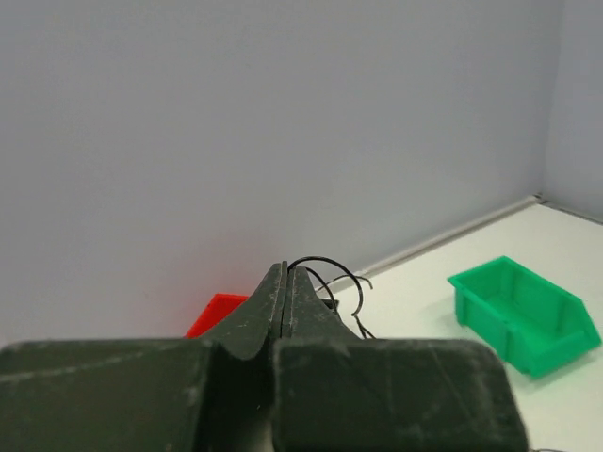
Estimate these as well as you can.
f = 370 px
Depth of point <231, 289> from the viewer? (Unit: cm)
72cm.
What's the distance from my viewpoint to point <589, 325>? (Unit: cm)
I'd estimate 51cm.
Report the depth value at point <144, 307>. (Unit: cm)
Somewhere near 66cm.
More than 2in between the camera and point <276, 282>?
yes
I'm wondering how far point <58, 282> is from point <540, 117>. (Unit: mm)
roughly 1050mm
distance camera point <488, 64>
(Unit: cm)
Approximately 75cm.
